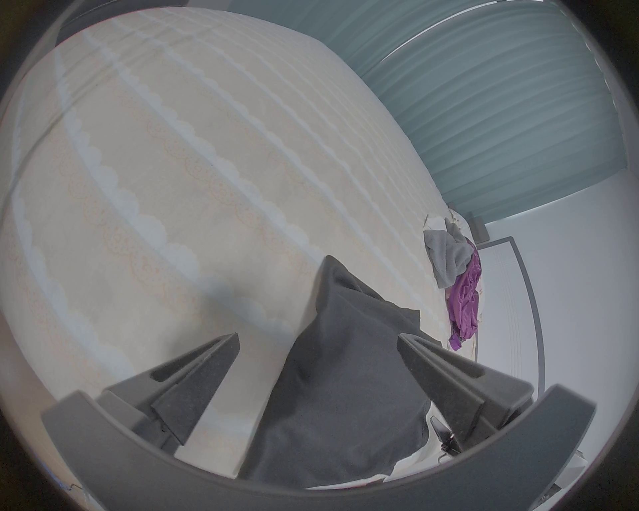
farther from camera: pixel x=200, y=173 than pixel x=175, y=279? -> Yep
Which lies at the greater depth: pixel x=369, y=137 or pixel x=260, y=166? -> Pixel x=369, y=137
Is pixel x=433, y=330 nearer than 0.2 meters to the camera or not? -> Nope
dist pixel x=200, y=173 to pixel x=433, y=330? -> Roughly 0.467 meters
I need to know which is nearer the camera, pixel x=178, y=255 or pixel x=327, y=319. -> Pixel x=178, y=255
